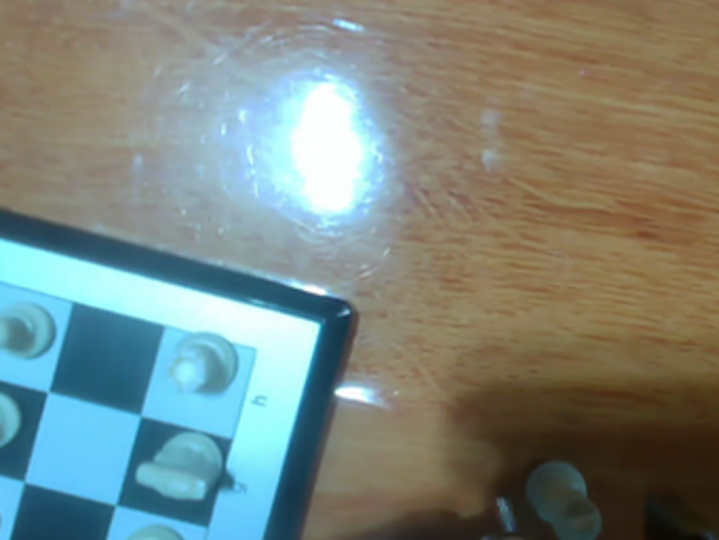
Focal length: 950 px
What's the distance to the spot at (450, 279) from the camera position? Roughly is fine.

Approximately 25 cm.

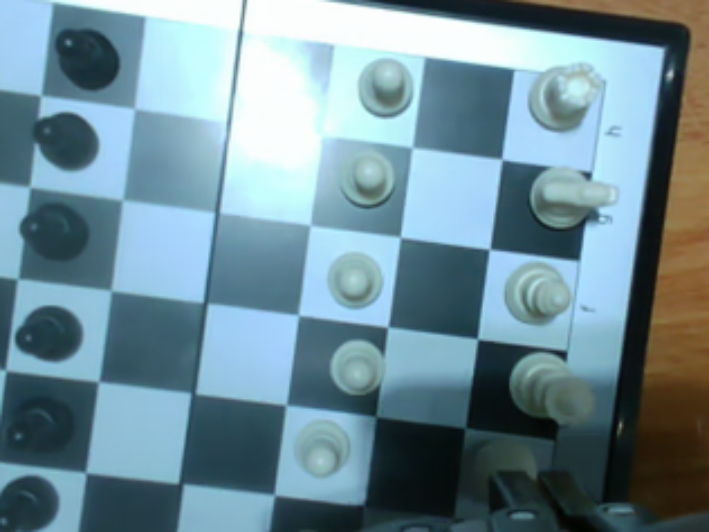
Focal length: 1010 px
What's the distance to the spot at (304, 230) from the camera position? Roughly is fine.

Approximately 25 cm.

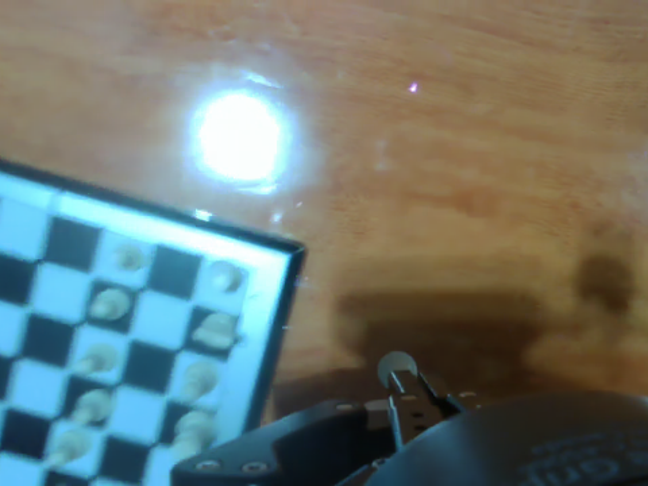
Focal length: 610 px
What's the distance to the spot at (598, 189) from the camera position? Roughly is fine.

Approximately 29 cm.

